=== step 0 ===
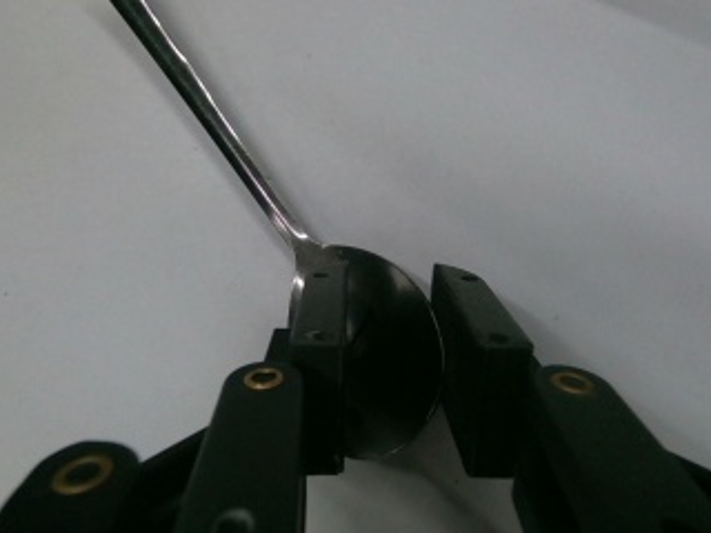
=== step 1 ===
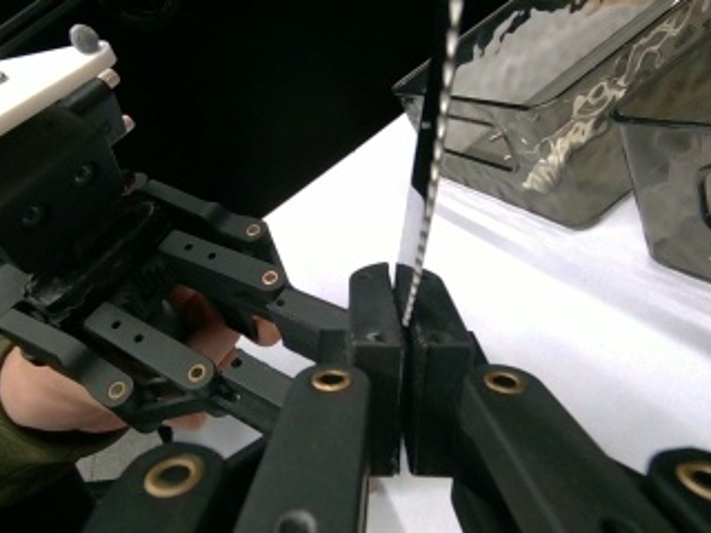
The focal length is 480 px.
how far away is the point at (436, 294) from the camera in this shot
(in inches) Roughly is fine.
The z-distance from the camera to the point at (436, 294) is 4 in.
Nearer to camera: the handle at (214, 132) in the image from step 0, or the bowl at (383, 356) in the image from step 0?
Between the handle at (214, 132) in the image from step 0 and the bowl at (383, 356) in the image from step 0, the one closer to the camera is the bowl.
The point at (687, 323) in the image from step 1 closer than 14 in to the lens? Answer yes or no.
yes
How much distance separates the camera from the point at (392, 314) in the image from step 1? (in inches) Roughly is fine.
The range from the camera to the point at (392, 314) in the image from step 1 is 3 in.
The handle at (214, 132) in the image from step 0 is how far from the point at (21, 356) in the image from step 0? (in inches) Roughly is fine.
The point at (21, 356) in the image from step 0 and the handle at (214, 132) in the image from step 0 are 3 in apart.
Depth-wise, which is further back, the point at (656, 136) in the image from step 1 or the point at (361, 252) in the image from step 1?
Of the pair the point at (656, 136) in the image from step 1 and the point at (361, 252) in the image from step 1, the one farther out is the point at (361, 252) in the image from step 1.
